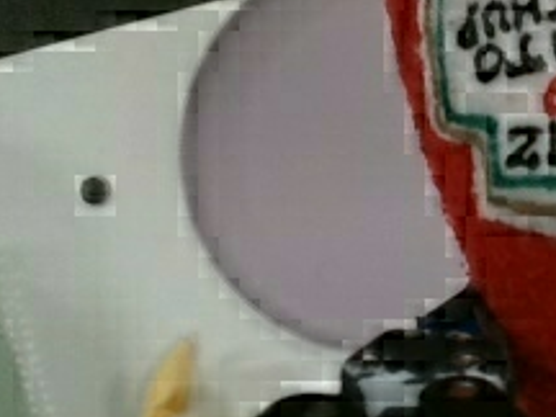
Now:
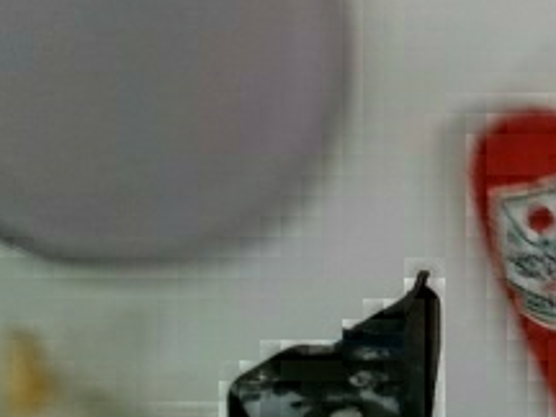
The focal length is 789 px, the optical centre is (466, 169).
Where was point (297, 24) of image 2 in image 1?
out of view
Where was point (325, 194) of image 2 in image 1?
out of view
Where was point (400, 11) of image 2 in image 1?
out of view
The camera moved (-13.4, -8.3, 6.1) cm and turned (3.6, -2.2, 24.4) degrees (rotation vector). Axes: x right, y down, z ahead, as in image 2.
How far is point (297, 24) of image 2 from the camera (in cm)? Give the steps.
Same point in image 1: out of view, so can't triangulate
Depth ≈ 40.9 cm
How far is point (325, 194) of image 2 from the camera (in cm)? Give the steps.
Same point in image 1: out of view, so can't triangulate
Depth ≈ 41.9 cm
